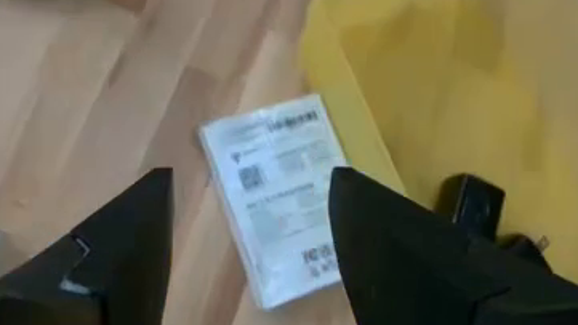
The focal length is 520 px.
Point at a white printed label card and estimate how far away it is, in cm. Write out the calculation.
Location: (272, 151)
Endpoints: (259, 109), (319, 289)
Size in the image = sqrt((319 - 259)^2 + (289 - 109)^2) = 190 px
True size ≈ 11.7 cm
Distance = focal length * true size / size in the image = 520 * 11.7 / 190 = 32.0 cm
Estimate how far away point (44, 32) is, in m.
0.348
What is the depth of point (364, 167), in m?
0.318
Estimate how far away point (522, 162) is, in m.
0.380
